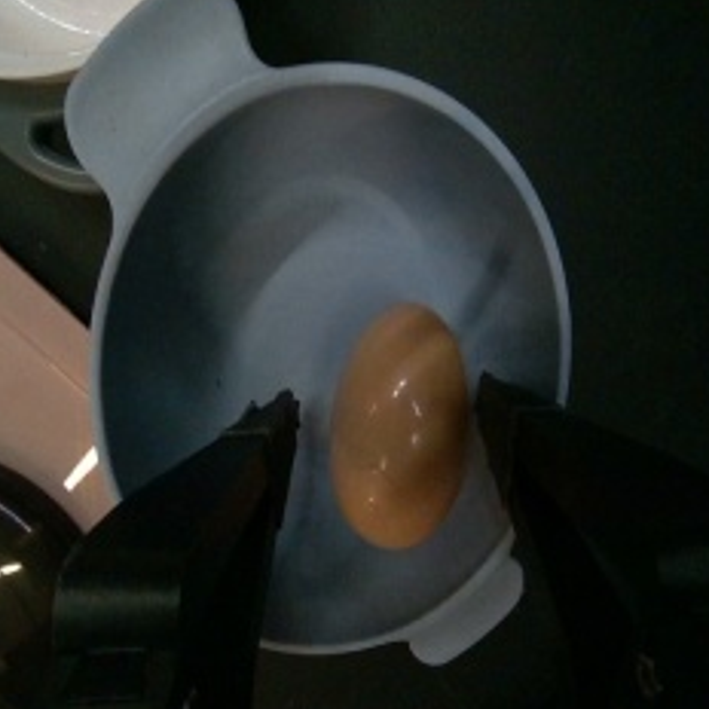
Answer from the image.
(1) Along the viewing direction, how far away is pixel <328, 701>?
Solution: 21.4 cm
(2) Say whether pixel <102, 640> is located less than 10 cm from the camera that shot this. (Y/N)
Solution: Y
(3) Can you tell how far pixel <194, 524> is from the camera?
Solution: 8.2 cm
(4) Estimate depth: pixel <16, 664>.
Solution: 17.6 cm
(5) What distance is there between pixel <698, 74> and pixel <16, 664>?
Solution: 29.6 cm
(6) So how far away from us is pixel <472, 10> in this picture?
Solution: 16.0 cm
